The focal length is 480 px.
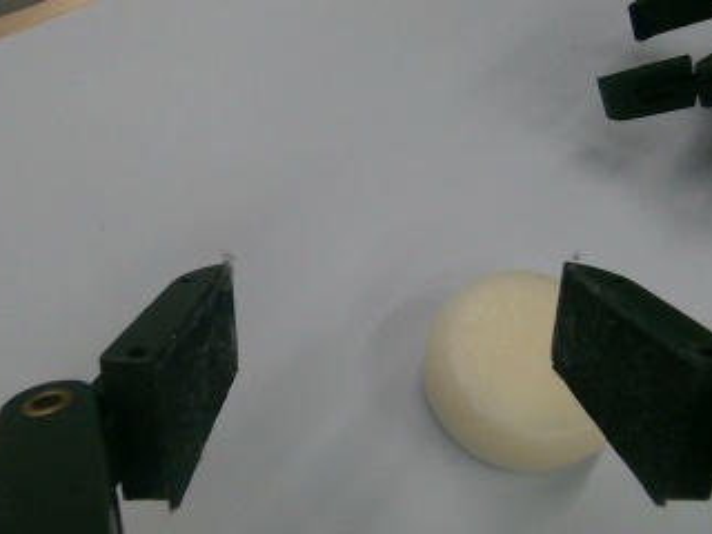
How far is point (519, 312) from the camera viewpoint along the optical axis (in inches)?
6.48

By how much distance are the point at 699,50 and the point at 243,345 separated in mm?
348

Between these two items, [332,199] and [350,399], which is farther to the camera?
[332,199]

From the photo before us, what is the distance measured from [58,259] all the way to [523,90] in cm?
27.1

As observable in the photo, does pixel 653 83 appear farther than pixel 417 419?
Yes

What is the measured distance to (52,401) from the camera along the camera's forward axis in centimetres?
6.6

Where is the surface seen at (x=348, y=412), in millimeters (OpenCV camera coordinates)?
(-3, 54, 178)

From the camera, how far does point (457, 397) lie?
0.152 metres

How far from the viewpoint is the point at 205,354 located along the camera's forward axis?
8.3cm

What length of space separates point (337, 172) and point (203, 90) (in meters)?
0.107

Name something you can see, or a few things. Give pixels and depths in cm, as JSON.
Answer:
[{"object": "soap bar", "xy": [508, 372], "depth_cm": 15.3}]

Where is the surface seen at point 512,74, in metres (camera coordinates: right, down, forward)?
(0.098, -0.121, 0.305)

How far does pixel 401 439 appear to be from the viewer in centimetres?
17.3

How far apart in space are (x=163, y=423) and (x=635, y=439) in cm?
7.4

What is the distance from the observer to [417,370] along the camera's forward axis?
18.9 centimetres

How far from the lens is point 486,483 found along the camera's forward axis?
0.543 ft

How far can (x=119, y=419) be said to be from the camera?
2.66 inches

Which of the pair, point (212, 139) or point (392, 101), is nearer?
point (212, 139)
